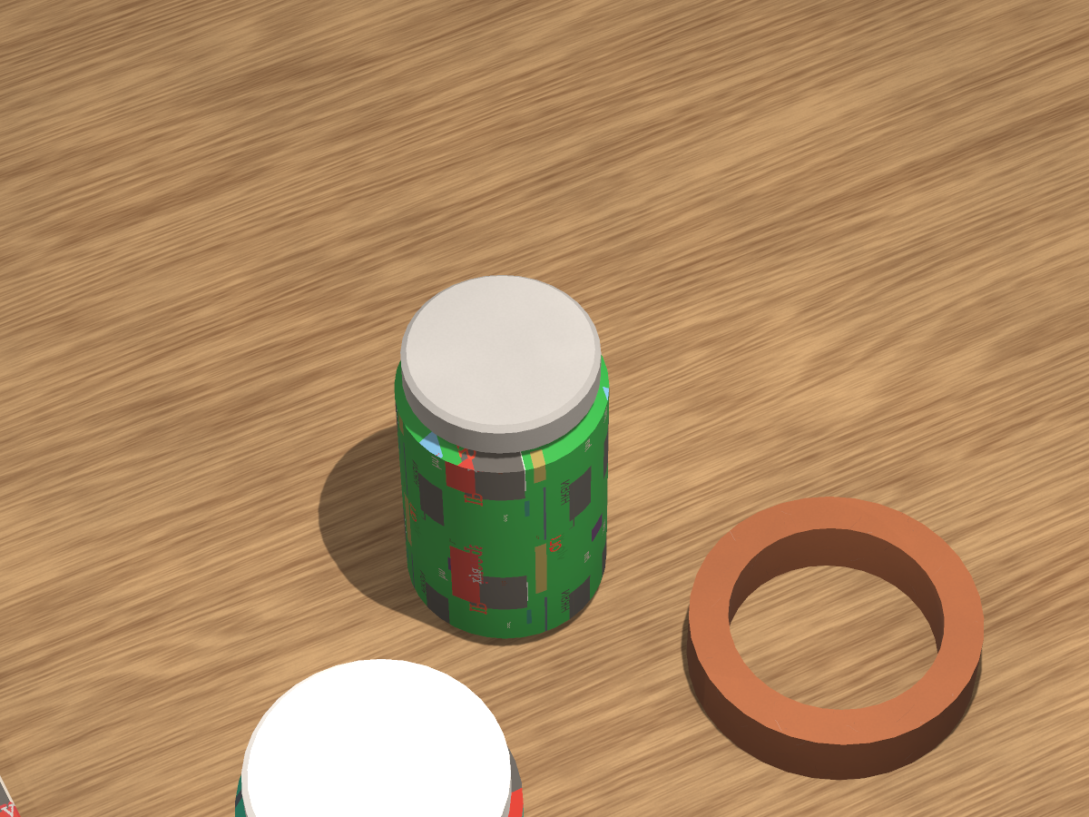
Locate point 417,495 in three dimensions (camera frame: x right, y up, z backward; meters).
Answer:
(-0.043, -0.030, -1.062)

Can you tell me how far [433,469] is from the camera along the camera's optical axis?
103.9 cm

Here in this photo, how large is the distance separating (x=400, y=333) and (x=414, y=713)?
283 millimetres

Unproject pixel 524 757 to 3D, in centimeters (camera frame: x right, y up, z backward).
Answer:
(-0.7, -12.2, -108.5)

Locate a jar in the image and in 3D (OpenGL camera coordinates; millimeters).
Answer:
(504,455), at (-13, -15, -1026)

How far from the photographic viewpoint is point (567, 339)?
1.034 m

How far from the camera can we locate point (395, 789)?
3.044 feet

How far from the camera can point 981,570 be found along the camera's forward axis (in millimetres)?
1131

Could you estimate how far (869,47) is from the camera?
1288 mm

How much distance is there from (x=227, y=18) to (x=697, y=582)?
1.165 feet

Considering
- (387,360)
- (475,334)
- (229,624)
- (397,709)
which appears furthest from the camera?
(387,360)

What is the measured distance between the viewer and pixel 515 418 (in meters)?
1.015

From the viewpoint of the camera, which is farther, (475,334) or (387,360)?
(387,360)

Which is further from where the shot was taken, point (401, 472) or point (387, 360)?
point (387, 360)

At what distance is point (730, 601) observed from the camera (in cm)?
110.1

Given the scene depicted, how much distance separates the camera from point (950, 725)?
3.558 feet

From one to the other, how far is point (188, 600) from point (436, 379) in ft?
0.521

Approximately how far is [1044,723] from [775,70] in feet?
1.062
